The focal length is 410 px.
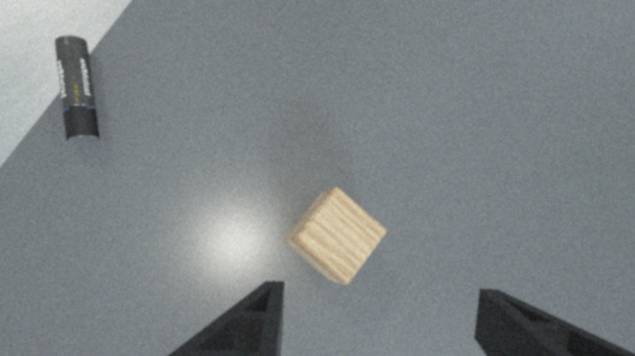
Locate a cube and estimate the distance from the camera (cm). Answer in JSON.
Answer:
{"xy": [335, 236], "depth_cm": 18.9}

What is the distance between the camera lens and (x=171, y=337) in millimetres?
195

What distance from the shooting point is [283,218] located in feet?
0.714

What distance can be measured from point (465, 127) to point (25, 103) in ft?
0.790

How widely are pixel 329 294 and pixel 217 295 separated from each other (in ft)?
0.190

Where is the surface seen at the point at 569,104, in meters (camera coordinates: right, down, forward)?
(0.166, -0.048, 0.277)

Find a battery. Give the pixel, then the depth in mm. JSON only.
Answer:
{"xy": [76, 89], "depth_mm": 189}

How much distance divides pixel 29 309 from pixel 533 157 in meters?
0.288

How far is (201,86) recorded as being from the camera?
0.218m

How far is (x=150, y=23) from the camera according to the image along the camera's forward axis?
21.6 centimetres

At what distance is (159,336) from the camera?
19.4 cm

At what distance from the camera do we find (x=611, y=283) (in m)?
0.262

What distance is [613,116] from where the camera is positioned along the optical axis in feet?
0.933

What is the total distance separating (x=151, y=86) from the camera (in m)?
0.211

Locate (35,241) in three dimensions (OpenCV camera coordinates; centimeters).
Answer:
(-13.2, 3.0, 18.7)
